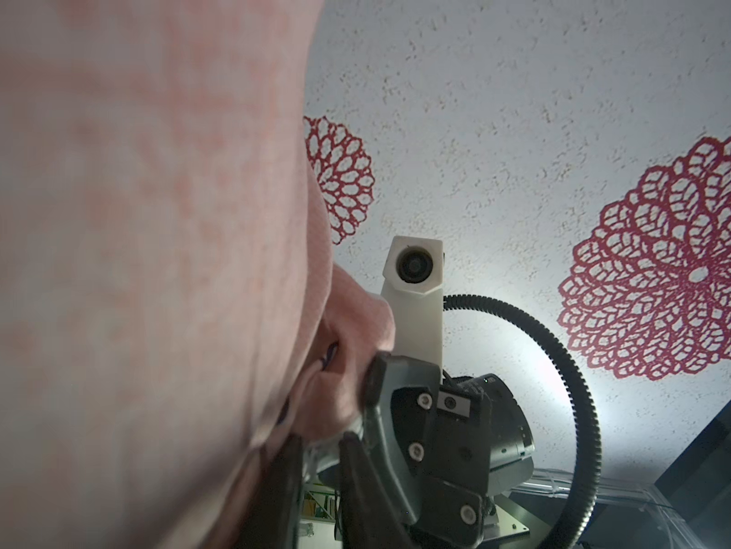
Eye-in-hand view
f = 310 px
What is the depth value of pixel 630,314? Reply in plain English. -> The depth of pixel 630,314 is 545 millimetres.
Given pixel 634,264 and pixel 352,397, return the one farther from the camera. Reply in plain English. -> Of pixel 634,264 and pixel 352,397, the camera is farther from pixel 634,264.
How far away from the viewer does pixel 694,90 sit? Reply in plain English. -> In camera coordinates, pixel 694,90 has a depth of 422 millimetres.
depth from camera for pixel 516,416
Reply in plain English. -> The z-distance from the camera to pixel 516,416 is 230 millimetres.
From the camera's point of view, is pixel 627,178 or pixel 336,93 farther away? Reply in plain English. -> For pixel 336,93 versus pixel 627,178, the deeper object is pixel 627,178.
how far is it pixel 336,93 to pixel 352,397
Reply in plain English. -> A straight line from pixel 336,93 to pixel 352,397 would be 389 millimetres long.
